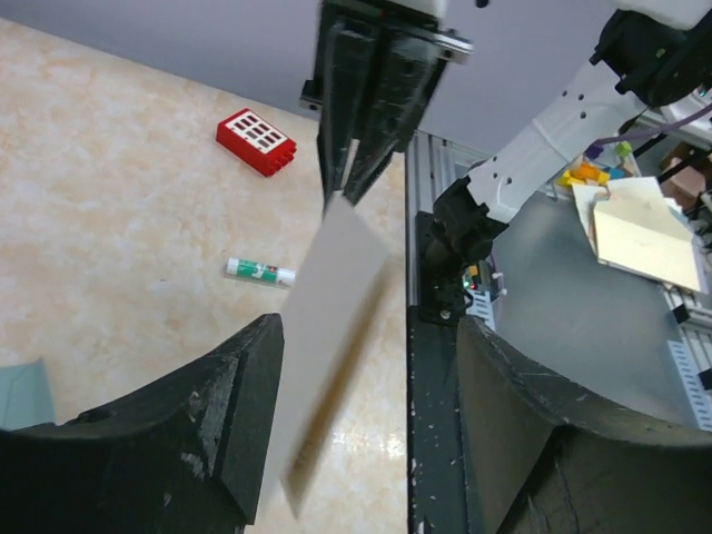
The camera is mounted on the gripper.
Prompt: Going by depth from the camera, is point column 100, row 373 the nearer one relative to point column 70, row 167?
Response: yes

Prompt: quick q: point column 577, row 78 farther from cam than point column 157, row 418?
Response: yes

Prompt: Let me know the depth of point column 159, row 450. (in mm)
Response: 65 millimetres

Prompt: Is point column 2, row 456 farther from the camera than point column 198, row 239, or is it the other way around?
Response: point column 198, row 239

